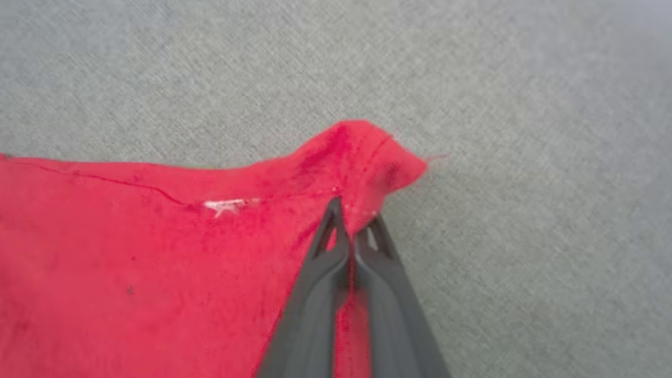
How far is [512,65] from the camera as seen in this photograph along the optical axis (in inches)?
6.90

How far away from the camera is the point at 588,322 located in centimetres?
15.2

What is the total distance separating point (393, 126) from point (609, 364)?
0.151 m

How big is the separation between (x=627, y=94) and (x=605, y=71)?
0.018m

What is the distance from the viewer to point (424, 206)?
0.159 m

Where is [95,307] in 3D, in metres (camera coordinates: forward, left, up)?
(0.148, 0.105, -0.052)

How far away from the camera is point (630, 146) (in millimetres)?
170

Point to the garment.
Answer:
[349,162]

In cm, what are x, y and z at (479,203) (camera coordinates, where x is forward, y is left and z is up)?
(16.0, -6.8, -0.7)

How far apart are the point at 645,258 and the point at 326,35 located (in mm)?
196

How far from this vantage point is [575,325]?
151mm

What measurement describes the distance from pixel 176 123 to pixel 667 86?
27.1 centimetres

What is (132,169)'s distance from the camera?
161 mm

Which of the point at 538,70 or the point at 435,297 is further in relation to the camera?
the point at 538,70

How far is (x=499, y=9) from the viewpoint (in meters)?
0.183

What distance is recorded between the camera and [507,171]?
0.163 m
